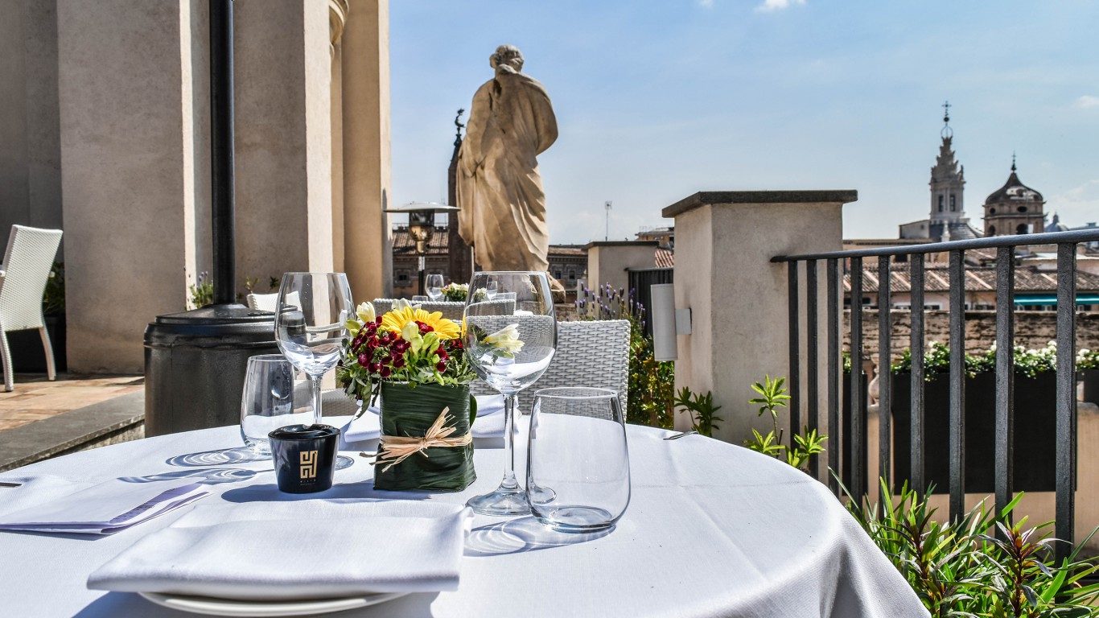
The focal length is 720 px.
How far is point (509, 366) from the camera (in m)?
0.855
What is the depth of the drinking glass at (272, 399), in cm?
97.1
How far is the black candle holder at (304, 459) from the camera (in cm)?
87.2
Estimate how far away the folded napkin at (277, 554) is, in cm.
58.9
